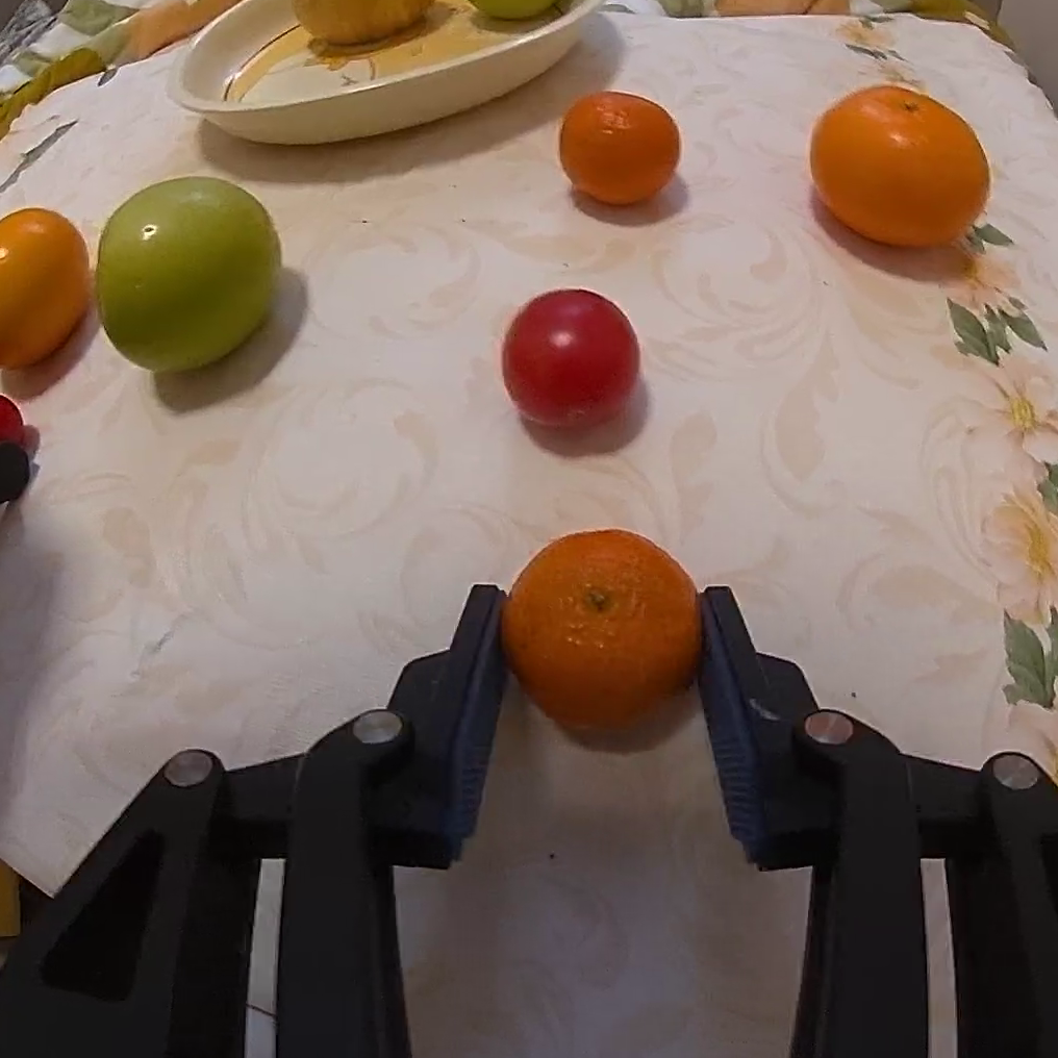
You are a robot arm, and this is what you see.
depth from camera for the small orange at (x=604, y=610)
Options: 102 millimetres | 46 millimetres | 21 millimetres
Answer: 102 millimetres
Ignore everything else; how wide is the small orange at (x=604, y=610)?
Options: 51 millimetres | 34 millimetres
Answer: 34 millimetres
